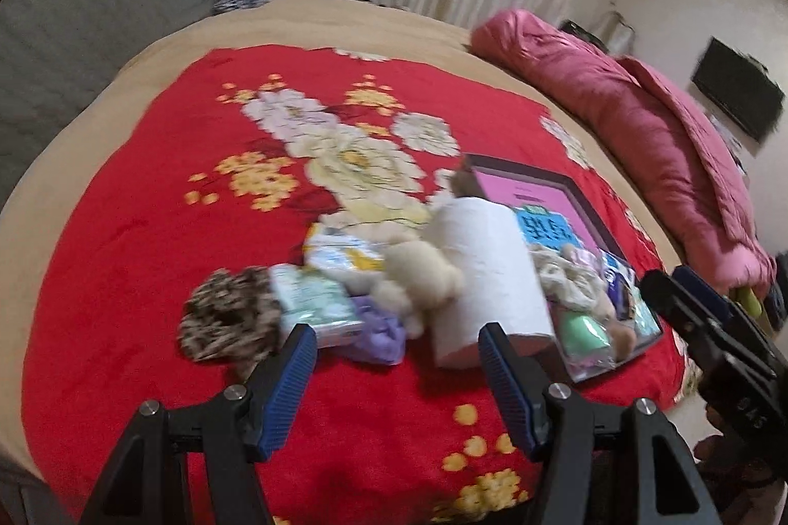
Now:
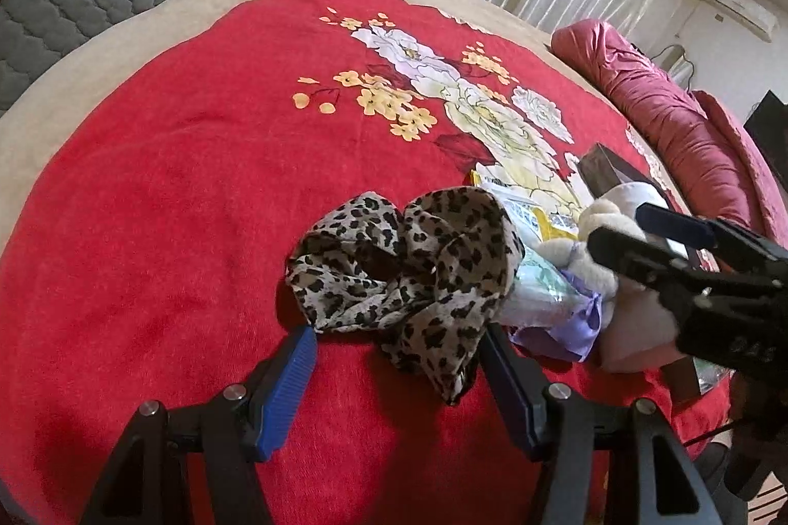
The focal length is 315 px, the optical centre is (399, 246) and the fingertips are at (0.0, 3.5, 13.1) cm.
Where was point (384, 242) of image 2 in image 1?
[219, 304]
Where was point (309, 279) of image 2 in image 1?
[185, 331]
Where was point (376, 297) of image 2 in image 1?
[223, 336]
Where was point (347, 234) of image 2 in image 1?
[201, 302]
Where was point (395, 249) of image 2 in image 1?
[226, 308]
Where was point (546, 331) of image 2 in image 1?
[353, 346]
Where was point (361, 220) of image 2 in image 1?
[210, 291]
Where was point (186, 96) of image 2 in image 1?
[117, 209]
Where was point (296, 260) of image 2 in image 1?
[181, 319]
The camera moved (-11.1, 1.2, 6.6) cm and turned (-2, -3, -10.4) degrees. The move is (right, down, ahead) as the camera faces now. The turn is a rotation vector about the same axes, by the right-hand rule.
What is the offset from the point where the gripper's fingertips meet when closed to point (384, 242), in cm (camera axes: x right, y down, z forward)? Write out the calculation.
Match in image 1: (219, 304)
Lens distortion: too large to triangulate
Estimated depth ≈ 12.4 cm
Right of the camera = (x - centre x) · depth / focal length = (384 - 399) · 12.4 / 315 = -0.6 cm
Down from the camera = (y - centre y) · depth / focal length = (242 - 246) · 12.4 / 315 = -0.2 cm
From the fingertips = (right, down, depth) - fingertips = (-0.6, -0.2, 12.4) - (0.0, 3.5, 13.1) = (-0.6, -3.7, -0.7) cm
Is that point where the fingertips would close? no
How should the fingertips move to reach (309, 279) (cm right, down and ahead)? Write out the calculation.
Match in image 1: (185, 331)
Lens distortion: too large to triangulate
Estimated depth ≈ 11.8 cm
Right of the camera = (x - centre x) · depth / focal length = (309 - 399) · 11.8 / 315 = -3.4 cm
Down from the camera = (y - centre y) · depth / focal length = (279 - 246) · 11.8 / 315 = 1.2 cm
From the fingertips = (right, down, depth) - fingertips = (-3.4, 1.2, 11.8) - (0.0, 3.5, 13.1) = (-3.4, -2.3, -1.3) cm
Is that point where the fingertips would close? no
